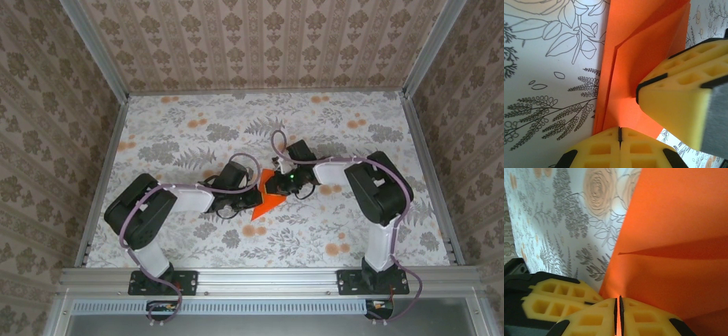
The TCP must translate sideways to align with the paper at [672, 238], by 1.0 inches right.
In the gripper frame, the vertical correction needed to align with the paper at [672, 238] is 2.0 inches up.
